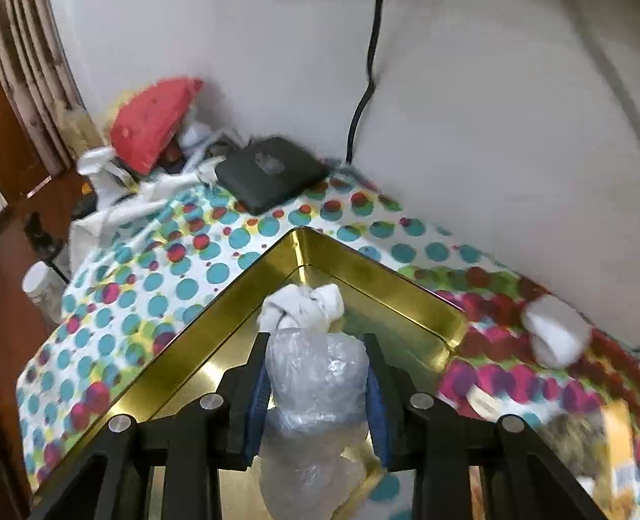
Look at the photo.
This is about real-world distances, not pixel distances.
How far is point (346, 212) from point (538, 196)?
Approx. 19.6 centimetres.
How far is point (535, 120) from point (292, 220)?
Approx. 25.2 centimetres.
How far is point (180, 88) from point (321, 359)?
Approx. 49.0 centimetres.
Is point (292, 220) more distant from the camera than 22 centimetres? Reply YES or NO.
YES.
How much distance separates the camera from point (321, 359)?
Approx. 9.4 centimetres.
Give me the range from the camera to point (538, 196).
Approx. 21.3 centimetres.
